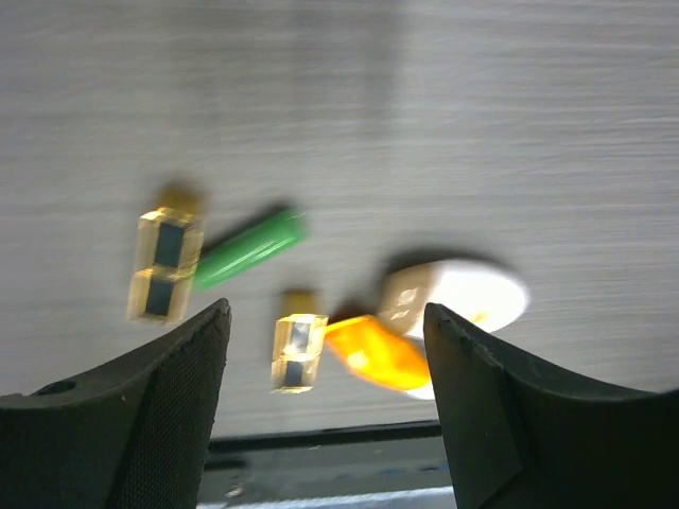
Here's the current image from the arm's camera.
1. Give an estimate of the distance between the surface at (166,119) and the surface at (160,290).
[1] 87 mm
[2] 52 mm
[1] 87 mm
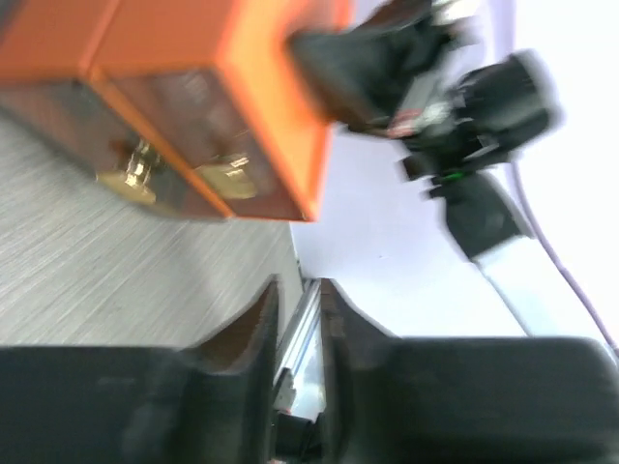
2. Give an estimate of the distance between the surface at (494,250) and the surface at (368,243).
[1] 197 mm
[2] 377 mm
[2] 377 mm
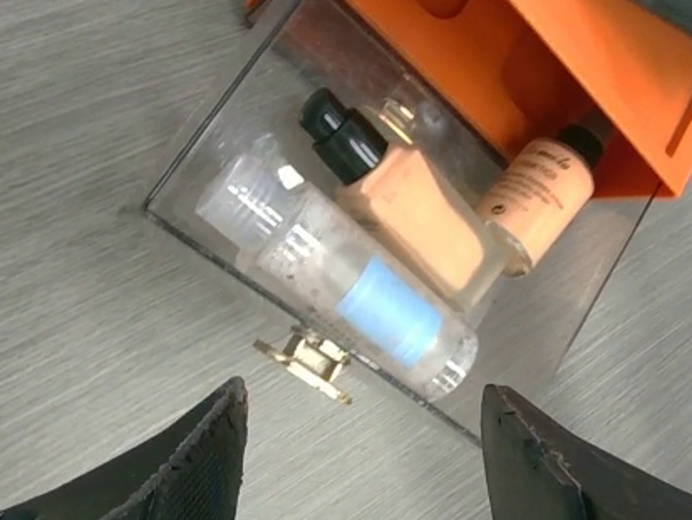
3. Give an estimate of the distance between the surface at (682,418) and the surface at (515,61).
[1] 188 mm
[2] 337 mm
[2] 337 mm
